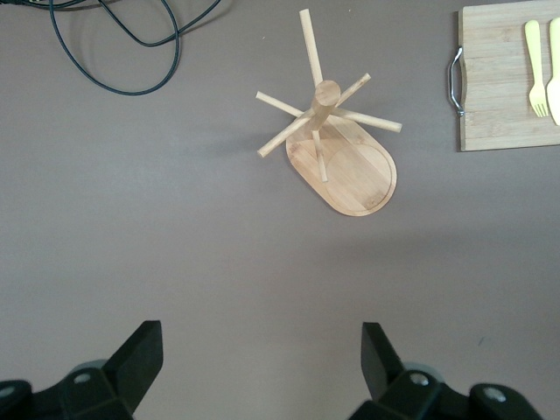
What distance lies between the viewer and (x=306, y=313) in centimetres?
64.1

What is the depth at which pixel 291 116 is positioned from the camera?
604 millimetres

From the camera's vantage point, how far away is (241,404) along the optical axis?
66.1 cm

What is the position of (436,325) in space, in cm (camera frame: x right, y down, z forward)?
(29.0, 21.3, 63.8)

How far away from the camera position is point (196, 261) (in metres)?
0.632

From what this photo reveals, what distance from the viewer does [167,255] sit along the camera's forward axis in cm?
63.2

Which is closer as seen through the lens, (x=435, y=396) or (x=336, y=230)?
(x=435, y=396)

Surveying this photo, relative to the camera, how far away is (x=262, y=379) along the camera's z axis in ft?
2.149

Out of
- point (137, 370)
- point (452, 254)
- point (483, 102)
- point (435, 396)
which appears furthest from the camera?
point (452, 254)

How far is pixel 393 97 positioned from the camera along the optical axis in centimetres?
59.8

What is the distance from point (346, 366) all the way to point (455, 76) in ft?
1.859

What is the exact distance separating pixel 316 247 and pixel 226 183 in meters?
0.202

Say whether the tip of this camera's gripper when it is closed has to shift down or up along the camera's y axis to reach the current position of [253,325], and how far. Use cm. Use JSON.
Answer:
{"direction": "down", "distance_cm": 14.9}

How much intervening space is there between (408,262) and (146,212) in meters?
0.493

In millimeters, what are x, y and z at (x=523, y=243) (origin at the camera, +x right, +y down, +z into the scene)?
(444, 55, 620)

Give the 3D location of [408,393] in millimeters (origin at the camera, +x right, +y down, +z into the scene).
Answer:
(37, 52, 98)

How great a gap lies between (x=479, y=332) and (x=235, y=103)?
623mm

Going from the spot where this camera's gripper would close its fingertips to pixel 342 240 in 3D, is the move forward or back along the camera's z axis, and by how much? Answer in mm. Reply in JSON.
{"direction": "forward", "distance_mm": 461}

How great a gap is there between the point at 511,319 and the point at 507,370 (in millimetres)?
101

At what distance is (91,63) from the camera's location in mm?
599

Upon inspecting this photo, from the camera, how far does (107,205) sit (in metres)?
0.624

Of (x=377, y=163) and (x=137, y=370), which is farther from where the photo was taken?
(x=377, y=163)

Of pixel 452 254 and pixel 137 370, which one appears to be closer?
pixel 137 370

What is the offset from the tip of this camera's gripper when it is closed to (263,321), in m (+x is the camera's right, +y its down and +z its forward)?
(-0.026, 0.142, 0.479)

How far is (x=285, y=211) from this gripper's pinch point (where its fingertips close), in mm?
462

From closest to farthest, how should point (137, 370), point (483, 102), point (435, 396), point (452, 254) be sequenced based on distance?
point (435, 396) < point (137, 370) < point (483, 102) < point (452, 254)

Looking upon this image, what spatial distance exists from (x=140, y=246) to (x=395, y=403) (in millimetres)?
616
